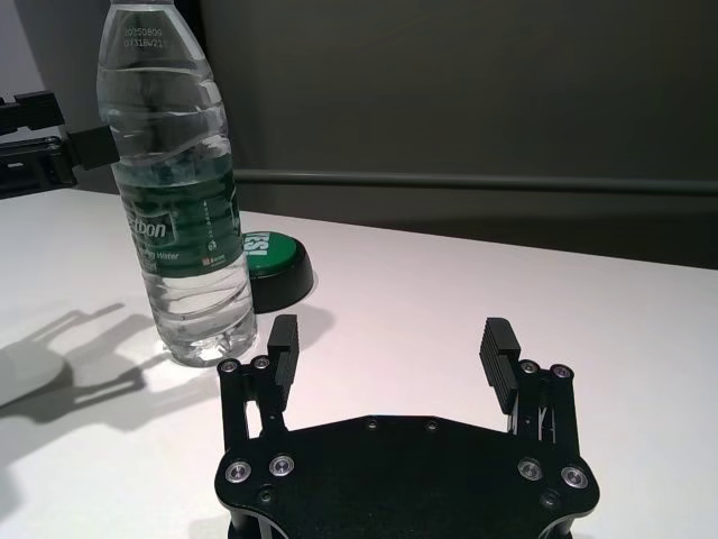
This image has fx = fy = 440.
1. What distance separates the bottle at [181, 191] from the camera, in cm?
22.7
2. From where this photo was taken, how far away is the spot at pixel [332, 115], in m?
0.879
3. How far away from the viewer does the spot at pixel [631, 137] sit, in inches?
32.1
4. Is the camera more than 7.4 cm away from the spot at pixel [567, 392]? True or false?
true
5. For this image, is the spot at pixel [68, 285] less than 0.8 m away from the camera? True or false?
true
